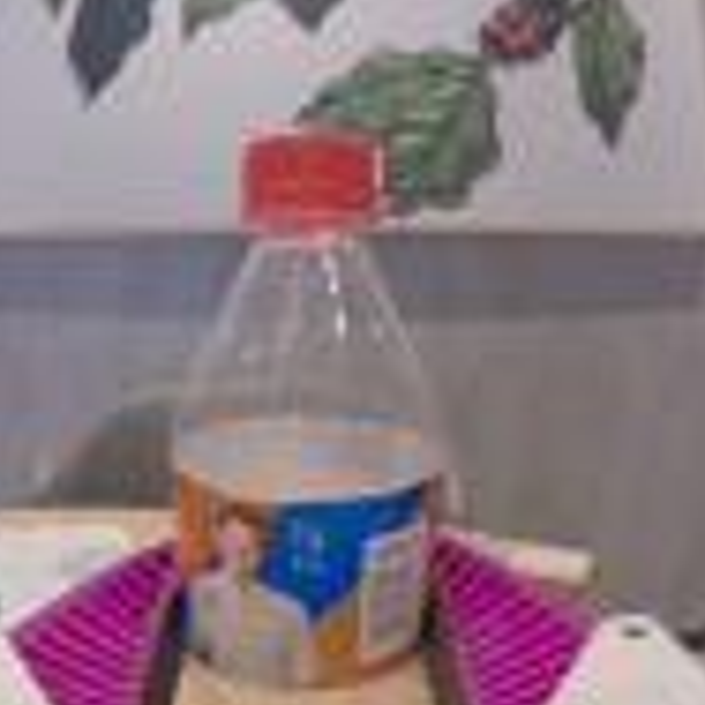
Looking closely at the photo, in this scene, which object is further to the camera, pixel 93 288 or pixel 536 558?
pixel 93 288

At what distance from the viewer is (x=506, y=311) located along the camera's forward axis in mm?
1277

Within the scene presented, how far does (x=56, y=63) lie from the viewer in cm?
114.4

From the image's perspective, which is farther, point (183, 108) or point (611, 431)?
point (611, 431)

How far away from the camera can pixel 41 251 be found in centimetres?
124.9

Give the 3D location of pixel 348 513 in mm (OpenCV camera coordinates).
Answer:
(0, 29, 116)

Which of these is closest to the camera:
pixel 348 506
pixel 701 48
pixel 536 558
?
pixel 348 506

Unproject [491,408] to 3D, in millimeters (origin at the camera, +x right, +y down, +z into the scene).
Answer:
(282, 117, 1313)

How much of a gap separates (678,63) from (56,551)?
138.6 centimetres

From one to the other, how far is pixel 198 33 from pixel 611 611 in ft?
5.203

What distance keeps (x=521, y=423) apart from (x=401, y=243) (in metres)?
0.444

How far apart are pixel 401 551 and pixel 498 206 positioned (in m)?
1.165

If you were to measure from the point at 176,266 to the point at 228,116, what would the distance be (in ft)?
1.028

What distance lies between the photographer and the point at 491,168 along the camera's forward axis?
1.199m

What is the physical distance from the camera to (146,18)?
1131 mm

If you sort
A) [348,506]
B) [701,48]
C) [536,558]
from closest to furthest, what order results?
[348,506]
[536,558]
[701,48]

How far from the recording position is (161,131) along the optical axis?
3.856ft

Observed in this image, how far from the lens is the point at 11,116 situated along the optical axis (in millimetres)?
1161

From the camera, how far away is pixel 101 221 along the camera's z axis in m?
1.206

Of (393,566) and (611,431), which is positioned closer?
(393,566)

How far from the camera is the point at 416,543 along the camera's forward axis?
126mm

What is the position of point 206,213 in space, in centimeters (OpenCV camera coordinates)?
(-27.7, -26.2, 120.7)

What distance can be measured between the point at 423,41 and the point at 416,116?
0.152 metres
